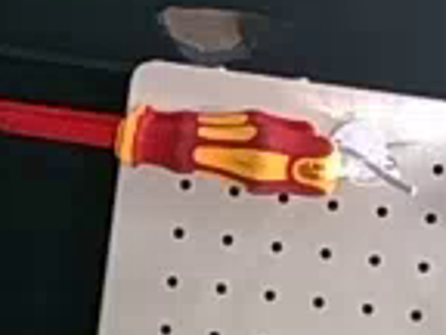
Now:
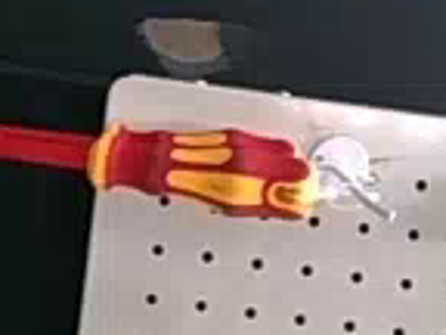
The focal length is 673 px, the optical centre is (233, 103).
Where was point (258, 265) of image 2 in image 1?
[277, 248]
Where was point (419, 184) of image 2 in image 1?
[436, 169]
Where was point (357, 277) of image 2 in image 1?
[375, 260]
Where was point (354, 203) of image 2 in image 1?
[376, 180]
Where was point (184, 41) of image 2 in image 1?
[204, 30]
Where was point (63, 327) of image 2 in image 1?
[83, 311]
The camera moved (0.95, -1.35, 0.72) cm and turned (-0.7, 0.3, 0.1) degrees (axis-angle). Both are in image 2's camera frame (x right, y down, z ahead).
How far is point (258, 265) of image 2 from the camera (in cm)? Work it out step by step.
Match in image 1: (277, 248)
Lens distortion: small
Without the rotation = (277, 248) rotated by (0.7, -0.3, -0.1) degrees = (274, 239)
Shift in y = 239 - 265 = -26 px
Pixels from centre = 239 - 103 = 136 px
Depth = (focal length * move down - pixels from centre * move ahead) / shift = (673 * (-1.35) - 136 * 0.72) / (-26) = (-908.55 - 97.92) / (-26) = -1006.47 / (-26) = 38.7 cm
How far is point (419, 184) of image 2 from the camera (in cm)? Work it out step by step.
Match in image 1: (436, 169)
Lens distortion: small
Without the rotation = (436, 169) rotated by (0.7, -0.3, -0.1) degrees = (432, 160)
Shift in y = 160 - 184 = -24 px
Pixels from centre = 160 - 103 = 57 px
Depth = (focal length * move down - pixels from centre * move ahead) / shift = (673 * (-1.35) - 57 * 0.72) / (-24) = (-908.55 - 41.04) / (-24) = -949.59 / (-24) = 39.6 cm
